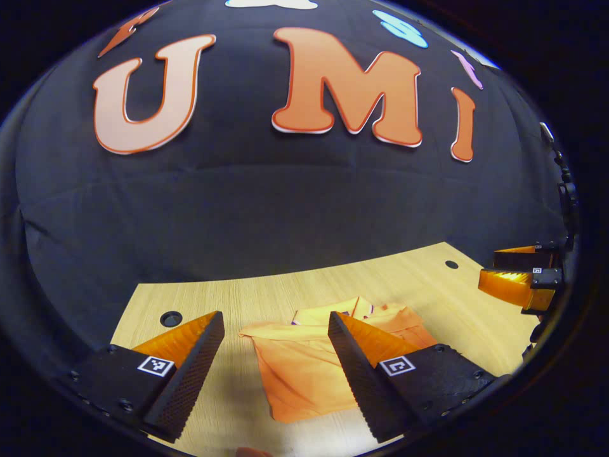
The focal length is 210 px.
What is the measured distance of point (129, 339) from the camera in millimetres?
260

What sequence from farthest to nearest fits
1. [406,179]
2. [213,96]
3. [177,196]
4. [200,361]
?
[406,179], [177,196], [213,96], [200,361]

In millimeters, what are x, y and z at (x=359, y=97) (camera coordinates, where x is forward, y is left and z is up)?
(308, -119, 287)

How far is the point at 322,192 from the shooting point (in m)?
0.42

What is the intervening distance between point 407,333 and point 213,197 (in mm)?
512

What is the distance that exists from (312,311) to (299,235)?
0.653ft

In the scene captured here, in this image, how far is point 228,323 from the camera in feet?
1.24

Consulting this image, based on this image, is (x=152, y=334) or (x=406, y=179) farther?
(x=406, y=179)

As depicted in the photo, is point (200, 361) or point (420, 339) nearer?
point (200, 361)

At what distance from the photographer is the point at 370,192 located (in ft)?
1.46

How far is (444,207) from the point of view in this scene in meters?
0.56

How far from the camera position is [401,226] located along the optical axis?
547 millimetres

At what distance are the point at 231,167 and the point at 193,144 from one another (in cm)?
8.8

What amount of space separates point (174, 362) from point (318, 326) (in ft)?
1.21

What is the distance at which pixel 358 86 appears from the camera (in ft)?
0.96

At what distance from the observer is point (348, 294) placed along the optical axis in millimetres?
479

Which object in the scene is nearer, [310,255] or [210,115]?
[210,115]

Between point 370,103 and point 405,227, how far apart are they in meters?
0.40

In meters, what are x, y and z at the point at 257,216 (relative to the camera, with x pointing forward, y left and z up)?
(0.412, 0.096, 0.028)

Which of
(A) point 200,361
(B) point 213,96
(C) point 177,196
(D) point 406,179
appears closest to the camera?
(A) point 200,361

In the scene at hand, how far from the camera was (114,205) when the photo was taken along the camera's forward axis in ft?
0.95

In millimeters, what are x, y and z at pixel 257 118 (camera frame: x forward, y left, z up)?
(294, 72, 215)

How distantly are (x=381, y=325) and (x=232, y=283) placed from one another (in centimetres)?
38.8
